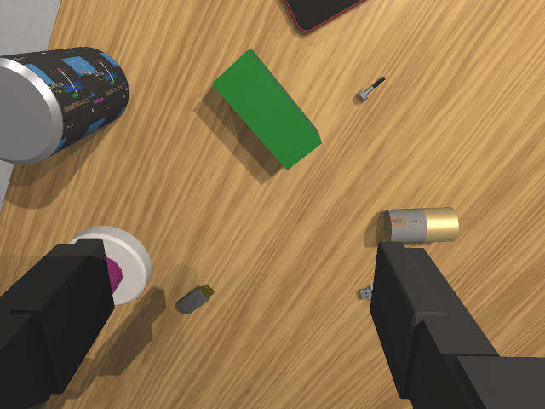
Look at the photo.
Please tell me the depth of the block near (267, 109) as seen from the camera. approx. 12 inches
Say which is nearer to the lens: the can near (56, 100) or the plug near (194, 299). the can
The surface at (30, 122) and the surface at (60, 200): which is further from the camera? the surface at (60, 200)
Would you say the bolt near (370, 89) lies more than 5.8 inches from where the camera is? yes
